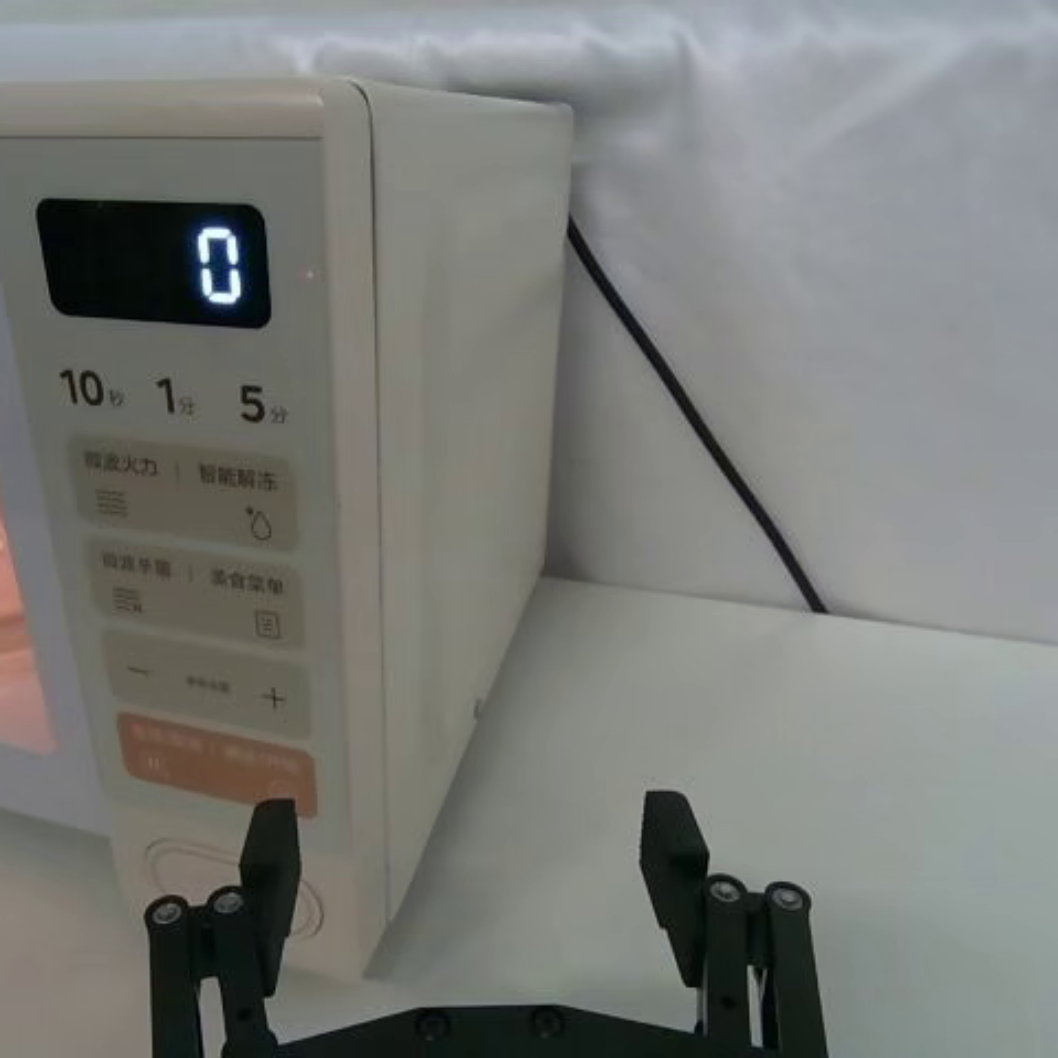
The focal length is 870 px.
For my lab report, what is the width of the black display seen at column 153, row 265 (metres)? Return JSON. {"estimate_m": 0.024}
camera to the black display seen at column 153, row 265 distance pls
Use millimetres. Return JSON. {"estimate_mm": 177}
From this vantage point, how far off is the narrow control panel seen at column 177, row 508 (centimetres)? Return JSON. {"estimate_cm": 20.1}
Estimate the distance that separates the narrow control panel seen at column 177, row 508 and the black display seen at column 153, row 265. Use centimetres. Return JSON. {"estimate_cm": 5.4}
